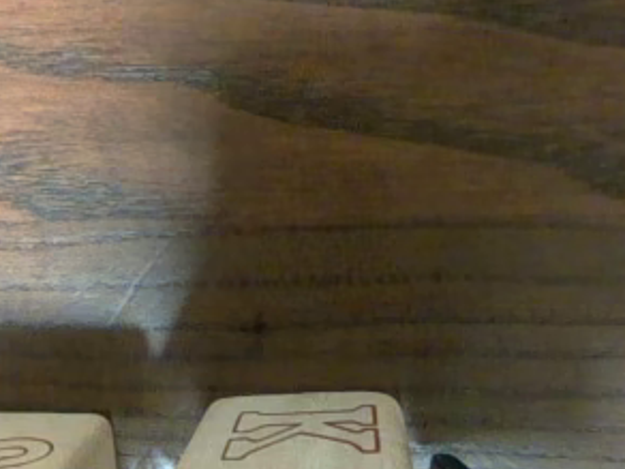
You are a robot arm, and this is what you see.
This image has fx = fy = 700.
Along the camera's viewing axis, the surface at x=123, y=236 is 10.6 centimetres out.
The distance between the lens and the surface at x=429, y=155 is 10.2 centimetres.
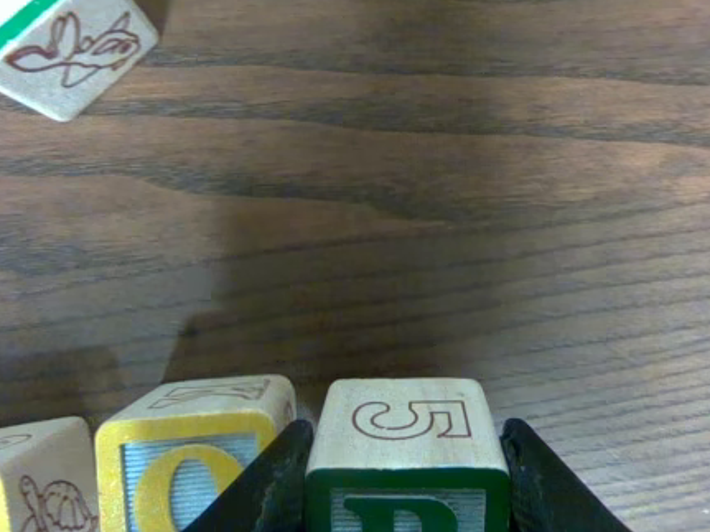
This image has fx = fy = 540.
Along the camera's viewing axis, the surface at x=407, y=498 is 7.7 centimetres out.
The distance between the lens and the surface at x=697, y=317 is 12.5 centimetres.
